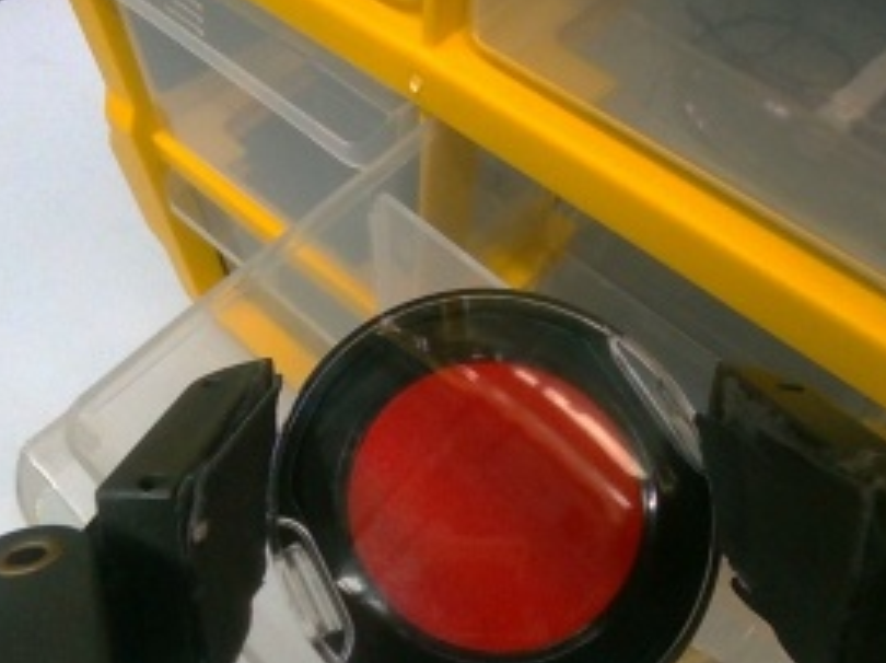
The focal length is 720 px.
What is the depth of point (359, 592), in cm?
8.1
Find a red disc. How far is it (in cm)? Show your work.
Pixel: (493, 484)
Edge pixels: (362, 441), (626, 573)
Apparent span = √((626 - 362)² + (573 - 441)²) = 295 px
Physical span ≈ 3.4 cm
Distance = focal length × physical span / apparent span = 720 × 3.4 / 295 = 8.3 cm
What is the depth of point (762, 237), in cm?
10.7
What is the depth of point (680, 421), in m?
0.088
